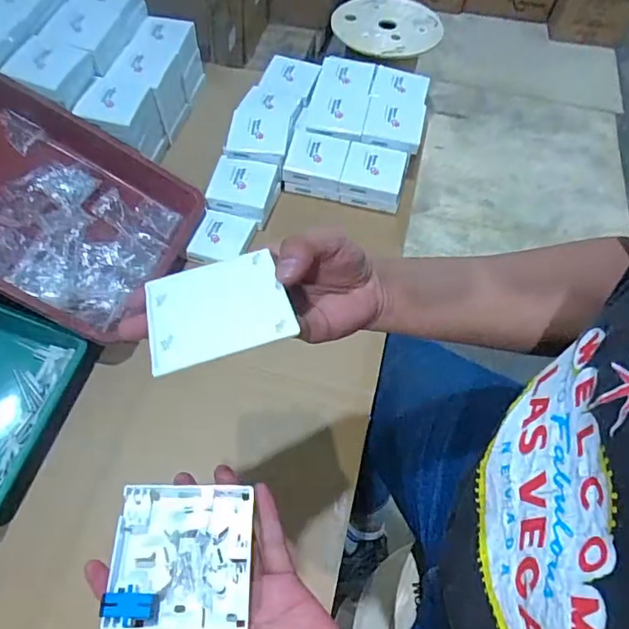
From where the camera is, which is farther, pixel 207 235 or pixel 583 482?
pixel 207 235

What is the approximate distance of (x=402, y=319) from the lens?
1.323 ft

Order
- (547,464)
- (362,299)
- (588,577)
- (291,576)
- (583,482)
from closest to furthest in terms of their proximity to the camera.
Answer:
(588,577) → (583,482) → (547,464) → (291,576) → (362,299)

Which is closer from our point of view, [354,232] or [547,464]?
[547,464]

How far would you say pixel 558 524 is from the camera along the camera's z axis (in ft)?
0.860

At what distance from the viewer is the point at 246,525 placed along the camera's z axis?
32.8cm

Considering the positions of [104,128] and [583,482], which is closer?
[583,482]

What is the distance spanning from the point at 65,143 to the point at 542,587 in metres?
0.716

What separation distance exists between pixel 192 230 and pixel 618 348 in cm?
56.4

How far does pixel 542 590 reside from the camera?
0.251 m

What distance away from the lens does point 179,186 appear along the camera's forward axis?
2.255 ft

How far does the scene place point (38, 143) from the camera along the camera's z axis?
2.177 feet

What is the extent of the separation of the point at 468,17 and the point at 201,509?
260.3 centimetres

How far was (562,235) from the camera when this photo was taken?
1.784m

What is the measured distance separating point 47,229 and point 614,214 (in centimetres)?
177.4

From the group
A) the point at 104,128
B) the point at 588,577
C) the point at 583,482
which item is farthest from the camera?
the point at 104,128

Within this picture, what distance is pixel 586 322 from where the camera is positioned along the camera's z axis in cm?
41.2

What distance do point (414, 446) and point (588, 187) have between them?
63.82 inches

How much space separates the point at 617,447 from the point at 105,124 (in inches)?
26.90

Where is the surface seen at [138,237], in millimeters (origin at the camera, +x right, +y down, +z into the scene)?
(-237, -102, 674)

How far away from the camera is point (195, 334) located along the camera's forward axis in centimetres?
29.8

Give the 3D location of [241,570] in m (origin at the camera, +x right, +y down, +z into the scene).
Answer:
(-0.047, 0.164, 0.313)

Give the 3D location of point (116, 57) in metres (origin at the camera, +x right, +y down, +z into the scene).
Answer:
(-0.275, -0.354, 0.708)
